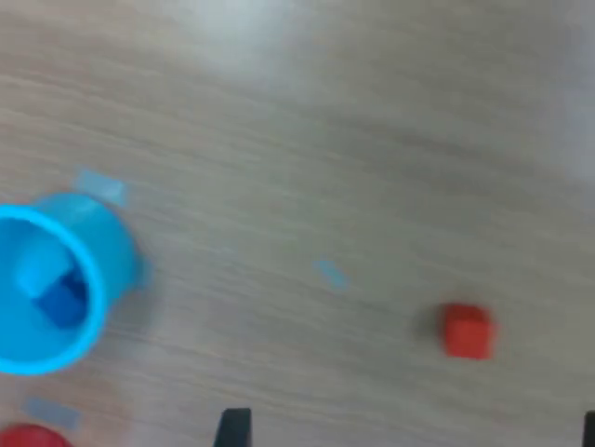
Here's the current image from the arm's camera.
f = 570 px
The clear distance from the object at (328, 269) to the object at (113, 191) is 13 centimetres.
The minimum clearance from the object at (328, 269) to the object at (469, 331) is 6 centimetres.
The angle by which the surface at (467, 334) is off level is 1 degree.
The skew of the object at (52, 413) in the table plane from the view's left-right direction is 19 degrees.
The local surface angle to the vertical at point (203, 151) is 90 degrees.
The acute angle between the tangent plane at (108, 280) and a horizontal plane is 83 degrees.
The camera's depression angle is 73 degrees.
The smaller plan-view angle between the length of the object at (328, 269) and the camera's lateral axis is 46 degrees.
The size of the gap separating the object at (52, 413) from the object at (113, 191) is 16 centimetres.
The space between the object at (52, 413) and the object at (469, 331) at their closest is 26 centimetres.
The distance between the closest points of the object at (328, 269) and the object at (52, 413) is 21 centimetres.
